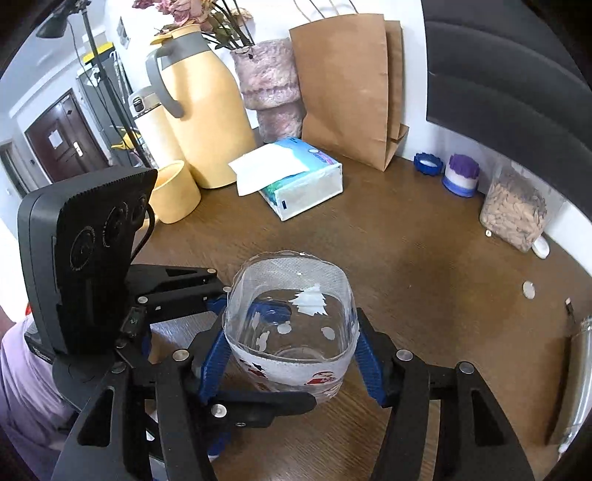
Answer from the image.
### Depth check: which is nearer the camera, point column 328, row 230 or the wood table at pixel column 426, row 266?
The wood table at pixel column 426, row 266

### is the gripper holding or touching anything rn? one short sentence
It has a clear cup with white and red decorations between its blue-padded jaws.

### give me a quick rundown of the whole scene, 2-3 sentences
A black gripper with blue pads is over a brown wooden tabletop, with a clear decorated cup between its jaws. Toward the back are a yellow jug, a yellow mug, a vase of flowers, a tissue box and a brown paper bag. To the right are a blue ring-shaped item, a purple-topped container and a clear container of small beige pieces, and a brown door shows in the background at left.

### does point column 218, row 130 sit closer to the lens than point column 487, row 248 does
No

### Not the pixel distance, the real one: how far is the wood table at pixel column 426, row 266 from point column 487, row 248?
About 103 millimetres

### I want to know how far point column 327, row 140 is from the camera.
About 398 millimetres

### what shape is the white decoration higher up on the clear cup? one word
Tree

